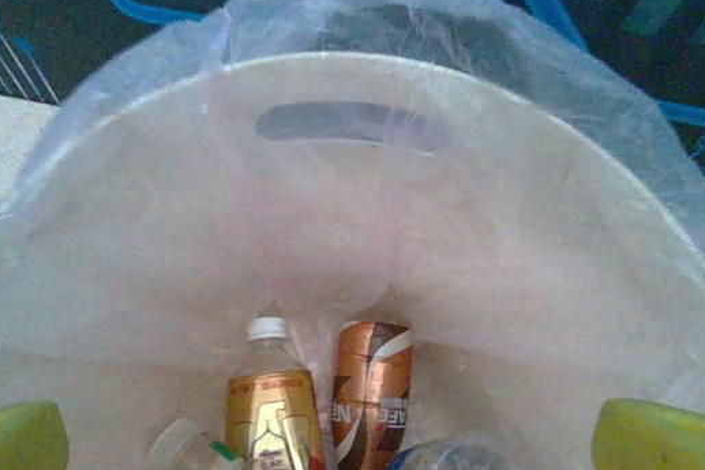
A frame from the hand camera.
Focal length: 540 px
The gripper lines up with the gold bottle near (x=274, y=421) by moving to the left.
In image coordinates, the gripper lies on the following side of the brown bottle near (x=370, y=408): left.
